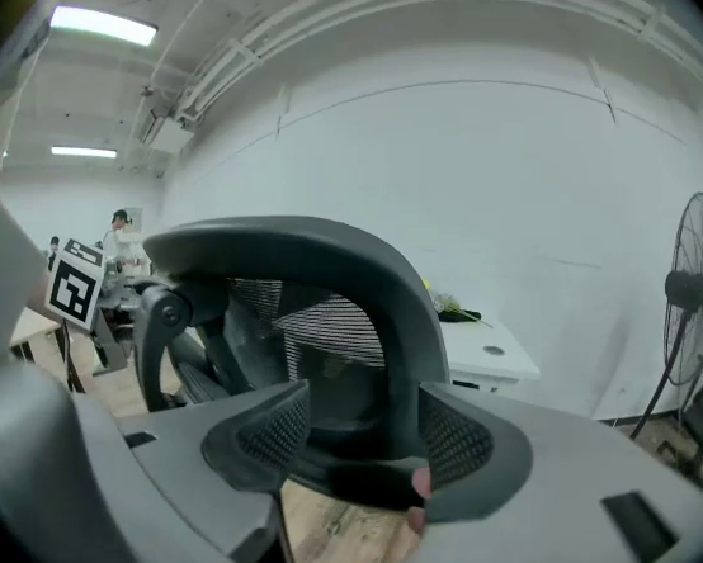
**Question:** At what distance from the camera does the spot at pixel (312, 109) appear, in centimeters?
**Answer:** About 142.3 centimeters from the camera.

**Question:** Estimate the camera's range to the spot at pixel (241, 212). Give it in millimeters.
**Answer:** Around 1902 millimeters.

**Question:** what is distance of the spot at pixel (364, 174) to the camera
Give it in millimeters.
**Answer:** The spot at pixel (364, 174) sits about 1249 millimeters away.

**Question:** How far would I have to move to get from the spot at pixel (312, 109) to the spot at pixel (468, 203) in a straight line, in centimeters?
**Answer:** About 160.5 centimeters.

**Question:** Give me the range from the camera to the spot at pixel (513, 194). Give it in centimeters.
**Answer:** Somewhere near 85.7 centimeters.

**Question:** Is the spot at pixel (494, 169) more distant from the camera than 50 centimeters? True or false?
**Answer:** True

